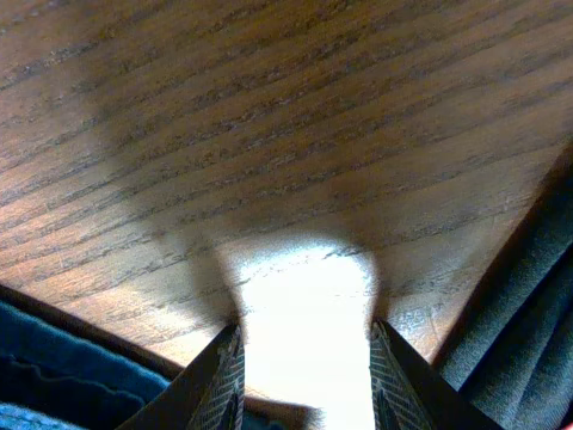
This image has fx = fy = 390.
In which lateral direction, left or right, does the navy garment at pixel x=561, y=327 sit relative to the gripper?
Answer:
right
